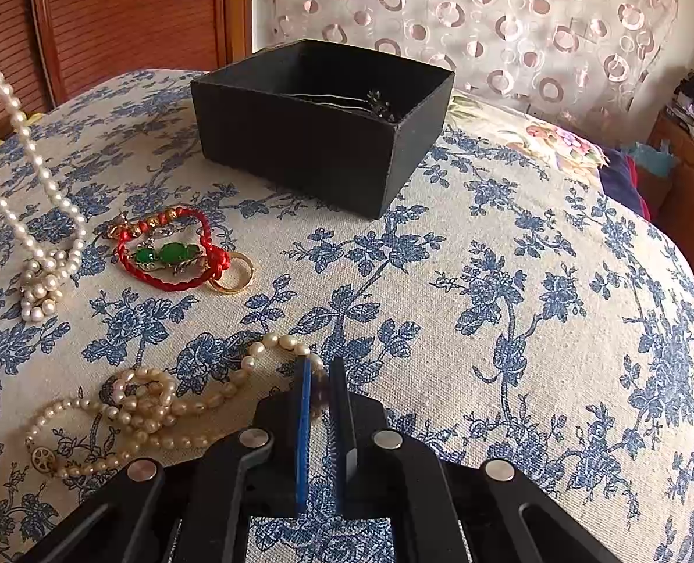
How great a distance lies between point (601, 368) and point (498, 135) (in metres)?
1.000

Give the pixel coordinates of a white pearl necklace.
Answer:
[14,162]

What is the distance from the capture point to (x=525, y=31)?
1356 mm

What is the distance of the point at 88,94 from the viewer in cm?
31.5

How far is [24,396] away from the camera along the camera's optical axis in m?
0.102

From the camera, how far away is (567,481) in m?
0.107

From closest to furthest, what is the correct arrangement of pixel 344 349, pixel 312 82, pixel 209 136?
1. pixel 344 349
2. pixel 209 136
3. pixel 312 82

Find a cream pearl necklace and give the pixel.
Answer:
(136, 412)

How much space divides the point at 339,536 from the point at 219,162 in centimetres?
21.4

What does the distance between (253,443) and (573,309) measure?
0.170m

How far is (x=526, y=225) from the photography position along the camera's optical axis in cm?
20.3

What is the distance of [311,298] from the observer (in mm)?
153

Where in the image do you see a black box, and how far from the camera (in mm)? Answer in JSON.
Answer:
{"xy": [322, 133], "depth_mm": 162}

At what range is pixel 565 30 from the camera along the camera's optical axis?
124.3 centimetres

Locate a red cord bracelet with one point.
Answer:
[171,253]

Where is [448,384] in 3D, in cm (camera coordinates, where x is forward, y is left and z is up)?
(13.3, -4.0, -4.0)

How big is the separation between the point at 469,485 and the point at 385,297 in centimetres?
9.6

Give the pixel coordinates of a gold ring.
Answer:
(235,273)

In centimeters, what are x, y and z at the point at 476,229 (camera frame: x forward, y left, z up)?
(19.4, -7.4, 3.0)

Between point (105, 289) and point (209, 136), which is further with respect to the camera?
point (209, 136)

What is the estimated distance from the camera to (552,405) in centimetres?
12.9

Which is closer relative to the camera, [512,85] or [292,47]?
[292,47]

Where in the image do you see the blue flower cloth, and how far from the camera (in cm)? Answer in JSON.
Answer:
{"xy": [526, 296], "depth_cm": 16.6}
